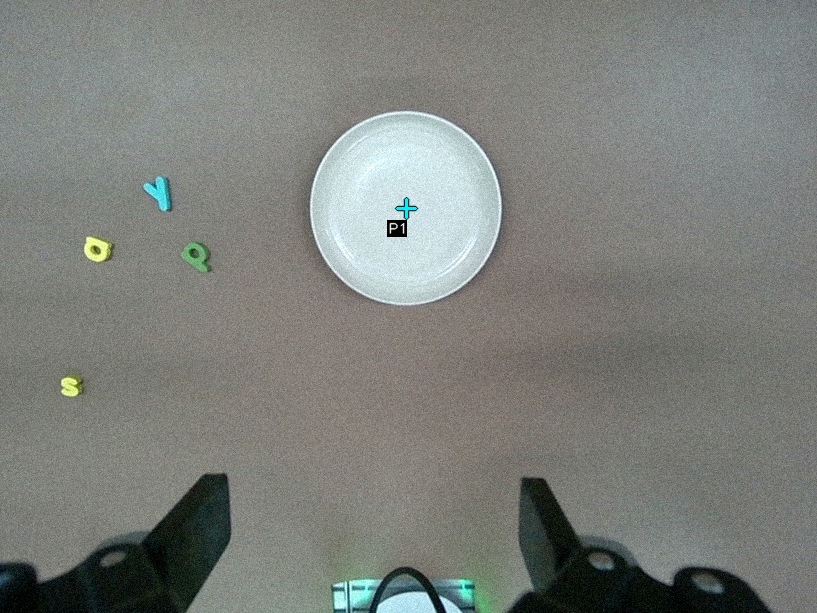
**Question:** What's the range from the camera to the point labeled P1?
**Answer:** 0.529 meters

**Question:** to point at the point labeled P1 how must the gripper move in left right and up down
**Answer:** 0.009 meters right; 0.123 meters up

